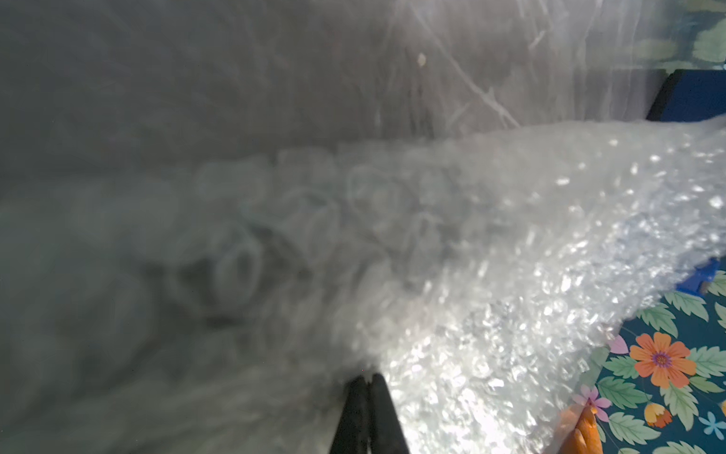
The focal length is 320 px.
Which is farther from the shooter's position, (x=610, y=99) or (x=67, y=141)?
(x=610, y=99)

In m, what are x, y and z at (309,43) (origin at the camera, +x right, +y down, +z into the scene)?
(-0.010, -0.033, 0.060)

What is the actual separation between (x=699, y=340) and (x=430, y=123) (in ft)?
2.640

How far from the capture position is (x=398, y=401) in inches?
4.16

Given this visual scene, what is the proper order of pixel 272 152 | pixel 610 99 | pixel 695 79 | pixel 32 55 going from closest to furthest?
pixel 32 55, pixel 272 152, pixel 610 99, pixel 695 79

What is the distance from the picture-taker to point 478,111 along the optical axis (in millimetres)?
97

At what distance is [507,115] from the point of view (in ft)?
0.350

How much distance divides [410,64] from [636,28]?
0.167 m

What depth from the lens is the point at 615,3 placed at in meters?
0.132

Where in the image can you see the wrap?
[547,244]

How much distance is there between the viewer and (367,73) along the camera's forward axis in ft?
0.228

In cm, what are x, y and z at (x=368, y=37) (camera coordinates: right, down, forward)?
(0.1, -3.9, 6.7)

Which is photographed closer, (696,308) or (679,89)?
(679,89)

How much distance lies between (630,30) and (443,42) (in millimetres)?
145

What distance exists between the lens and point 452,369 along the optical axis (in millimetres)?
115

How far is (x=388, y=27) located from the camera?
0.069 m

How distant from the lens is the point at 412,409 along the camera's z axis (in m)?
0.112

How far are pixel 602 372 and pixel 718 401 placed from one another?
16.5cm
